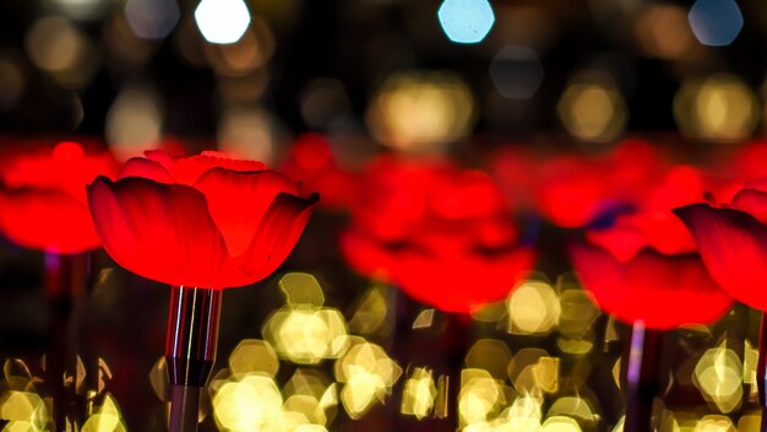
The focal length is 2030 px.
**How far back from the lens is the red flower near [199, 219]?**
1.039 m

